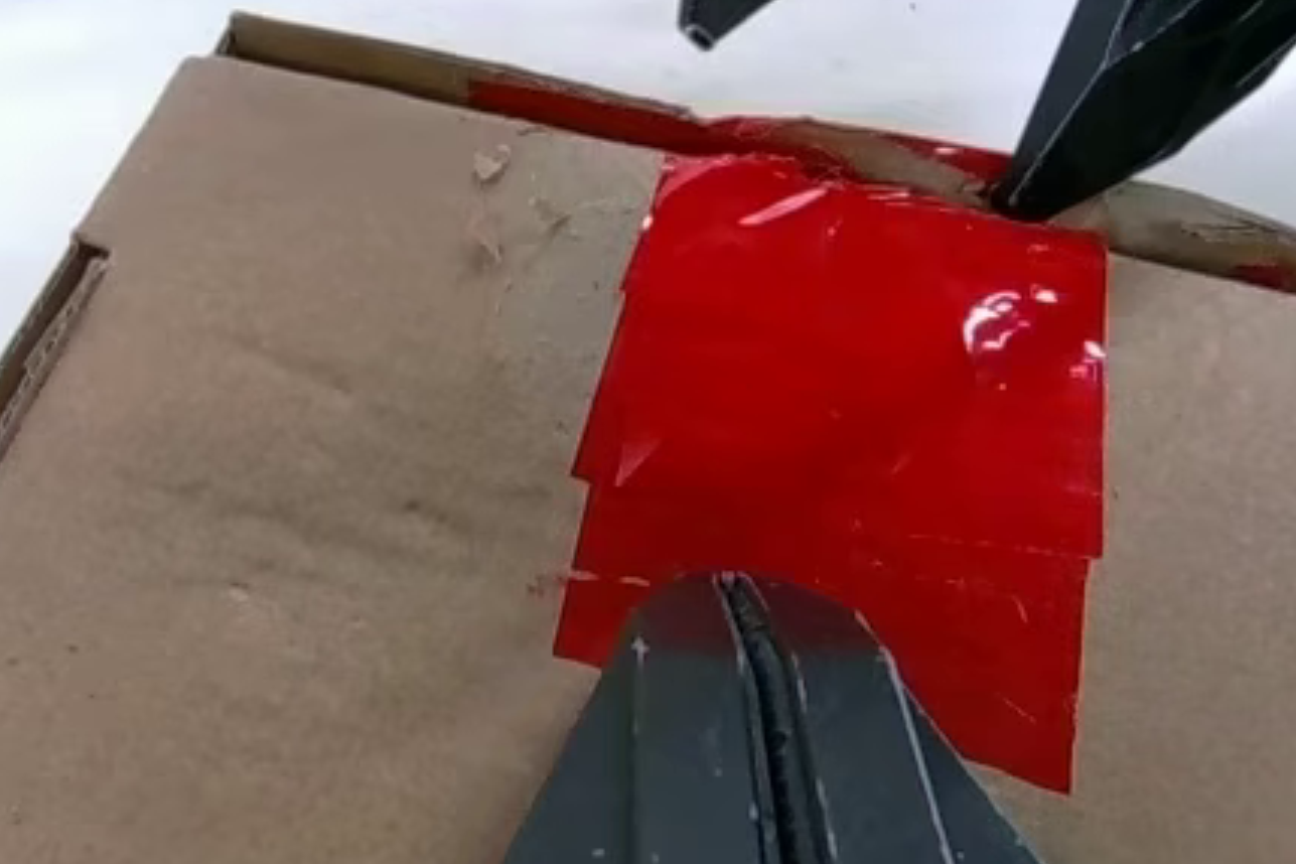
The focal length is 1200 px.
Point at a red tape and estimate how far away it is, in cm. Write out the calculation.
Location: (847, 457)
Endpoints: (600, 386), (1104, 521)
Size in the image = √((1104 - 600)² + (521 - 386)²) = 522 px
True size ≈ 4.9 cm
Distance = focal length × true size / size in the image = 1200 × 4.9 / 522 = 11.3 cm
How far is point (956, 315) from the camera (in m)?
0.122
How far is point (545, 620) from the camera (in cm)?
10.5
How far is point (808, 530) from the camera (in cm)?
11.0
